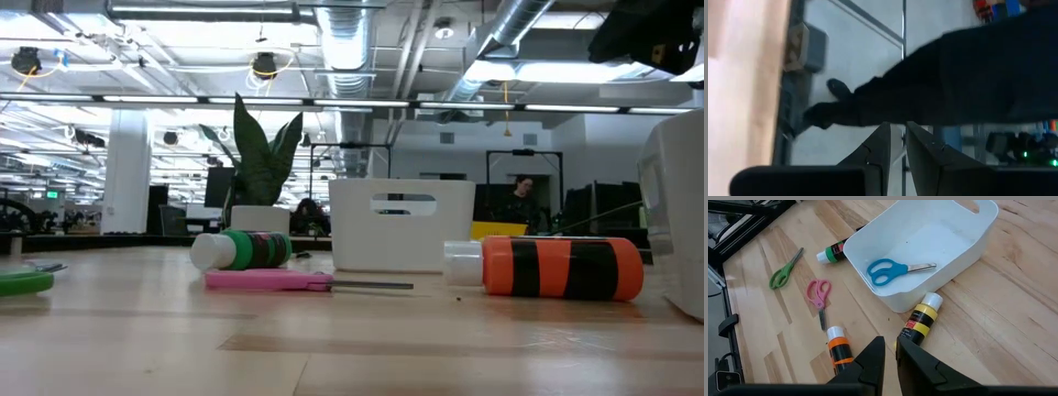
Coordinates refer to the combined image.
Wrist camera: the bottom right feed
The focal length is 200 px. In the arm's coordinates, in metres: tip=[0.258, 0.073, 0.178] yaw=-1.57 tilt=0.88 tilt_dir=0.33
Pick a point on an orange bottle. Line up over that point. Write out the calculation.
Orange bottle: at (838, 349)
Spot straight below the gripper: (932, 382)
Error right in the picture ~ -0.131 m
Error up in the picture ~ 0.051 m
Picture right, in the arm's axes = (cos(yaw), sin(yaw)) = (cos(-1.57), sin(-1.57)) = (0.001, -1.000)
Picture up, in the arm's axes = (-sin(yaw), cos(yaw)) = (1.000, 0.001)
Move = error right * picture right + error up * picture up = -0.131 * (0.001, -1.000) + 0.051 * (1.000, 0.001) = (0.051, 0.131) m
Goal = tip + move = (0.258, 0.073) + (0.051, 0.131) = (0.309, 0.204) m
Length of the move = sqrt(0.051**2 + 0.131**2) = 0.141 m
Lined up before the move (within 0.02 m)? 0.141 >= 0.02, so no
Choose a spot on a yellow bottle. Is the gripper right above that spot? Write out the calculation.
Yellow bottle: at (922, 319)
Spot straight below the gripper: (932, 382)
Error right in the picture ~ 0.000 m
Error up in the picture ~ 0.082 m
Picture right, in the arm's axes = (cos(yaw), sin(yaw)) = (cos(-1.57), sin(-1.57)) = (0.001, -1.000)
Picture up, in the arm's axes = (-sin(yaw), cos(yaw)) = (1.000, 0.001)
Move = error right * picture right + error up * picture up = 0.000 * (0.001, -1.000) + 0.082 * (1.000, 0.001) = (0.082, 0.000) m
Goal = tip + move = (0.258, 0.073) + (0.082, 0.000) = (0.340, 0.073) m
Length of the move = sqrt(0.082**2 + 0.000**2) = 0.082 m
Lined up (within 0.02 m)? 0.082 >= 0.02, so no
